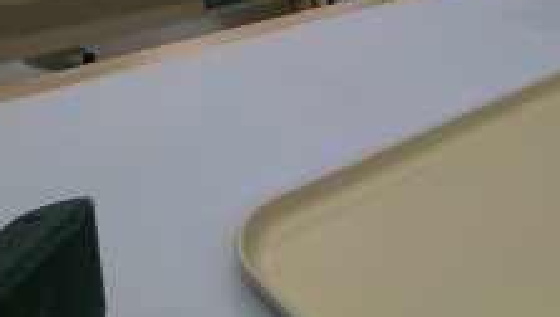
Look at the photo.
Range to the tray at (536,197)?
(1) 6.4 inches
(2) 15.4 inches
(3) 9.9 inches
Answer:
(3) 9.9 inches
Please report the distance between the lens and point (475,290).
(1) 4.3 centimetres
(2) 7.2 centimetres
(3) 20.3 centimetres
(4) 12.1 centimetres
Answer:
(3) 20.3 centimetres
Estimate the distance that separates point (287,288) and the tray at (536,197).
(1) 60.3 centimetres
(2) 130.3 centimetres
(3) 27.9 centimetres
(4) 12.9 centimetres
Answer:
(4) 12.9 centimetres
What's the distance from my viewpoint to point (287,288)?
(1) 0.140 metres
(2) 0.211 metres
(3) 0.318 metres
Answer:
(2) 0.211 metres
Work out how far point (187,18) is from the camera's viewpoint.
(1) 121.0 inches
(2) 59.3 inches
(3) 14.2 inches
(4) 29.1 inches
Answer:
(2) 59.3 inches
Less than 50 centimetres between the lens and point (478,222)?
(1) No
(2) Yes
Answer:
(2) Yes
